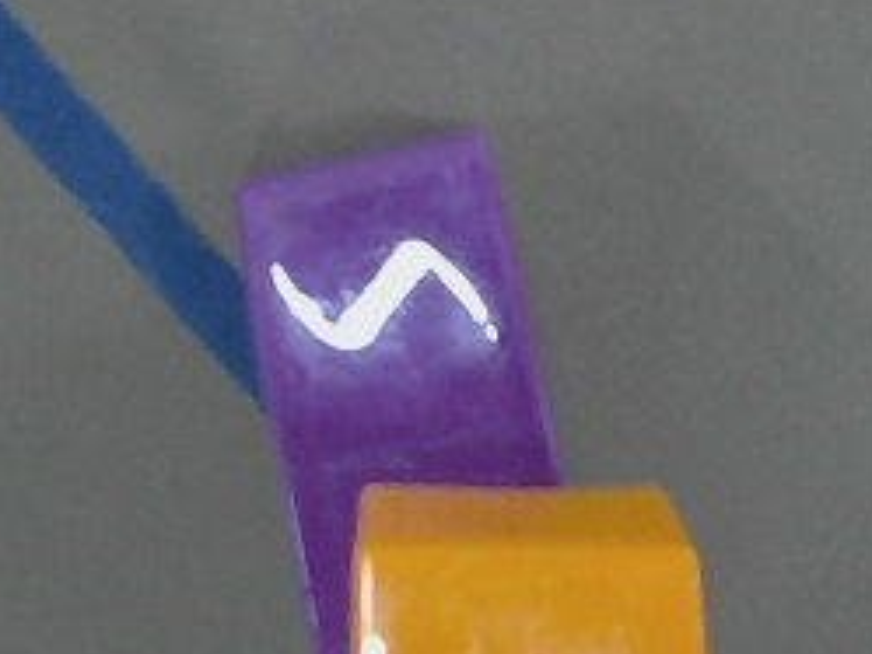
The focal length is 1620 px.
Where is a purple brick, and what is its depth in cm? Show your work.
Location: (376, 260)
Opposite edges: (282, 464), (543, 411)
Size in pixels = sqrt((543 - 282)^2 + (464 - 411)^2) = 266 px
Actual size: about 2.9 cm
Distance from the camera = focal length * actual size / size in pixels = 1620 * 2.9 / 266 = 17.7 cm
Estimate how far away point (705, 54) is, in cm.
20.9
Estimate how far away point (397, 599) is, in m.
0.142
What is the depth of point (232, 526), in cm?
21.2
